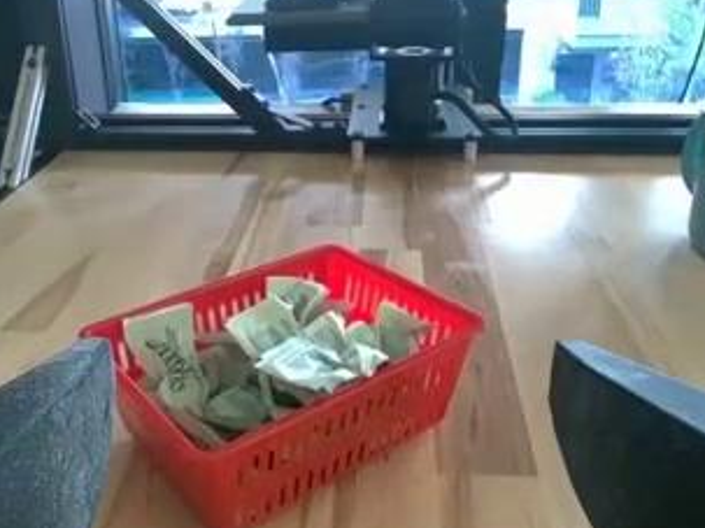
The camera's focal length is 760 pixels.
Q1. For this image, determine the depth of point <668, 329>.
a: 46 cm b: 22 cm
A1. a

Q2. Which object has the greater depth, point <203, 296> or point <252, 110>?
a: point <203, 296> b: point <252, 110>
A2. b

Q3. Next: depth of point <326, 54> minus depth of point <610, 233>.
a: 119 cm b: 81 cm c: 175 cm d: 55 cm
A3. d

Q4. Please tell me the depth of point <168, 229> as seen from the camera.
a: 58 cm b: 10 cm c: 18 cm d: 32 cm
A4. a

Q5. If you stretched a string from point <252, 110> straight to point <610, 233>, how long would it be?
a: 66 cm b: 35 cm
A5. b

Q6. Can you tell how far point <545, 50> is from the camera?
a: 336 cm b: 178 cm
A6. a

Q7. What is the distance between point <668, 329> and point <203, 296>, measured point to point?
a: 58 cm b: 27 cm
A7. b

